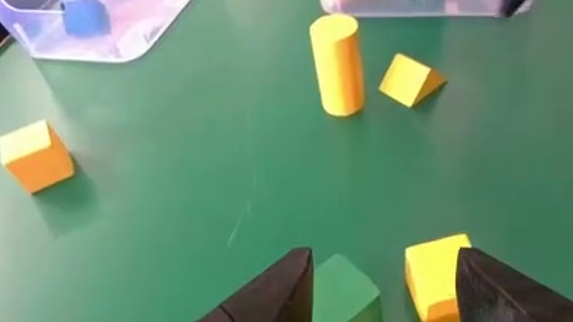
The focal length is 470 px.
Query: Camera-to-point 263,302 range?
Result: approx. 7.5 centimeters
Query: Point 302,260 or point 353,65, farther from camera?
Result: point 353,65
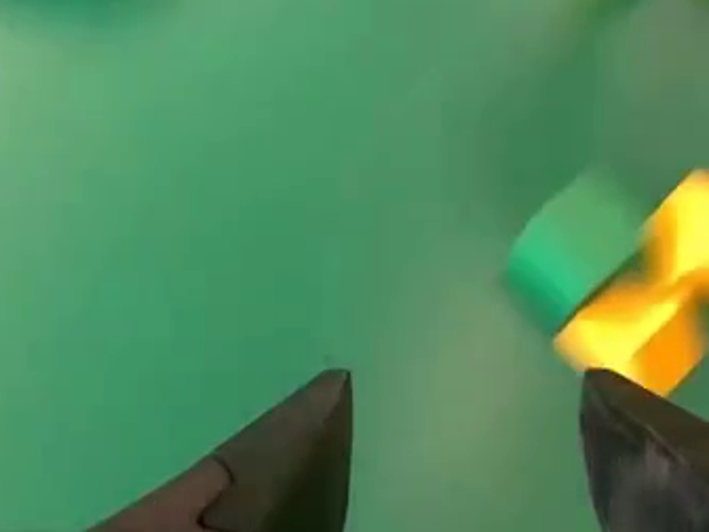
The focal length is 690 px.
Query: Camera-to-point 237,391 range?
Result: approx. 22.1 centimeters
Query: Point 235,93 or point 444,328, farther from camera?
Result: point 235,93
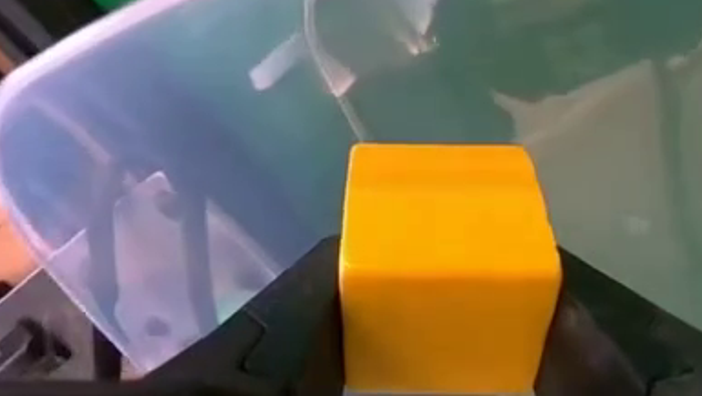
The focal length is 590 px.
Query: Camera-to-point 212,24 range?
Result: approx. 15.5 centimeters
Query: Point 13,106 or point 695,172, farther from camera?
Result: point 13,106
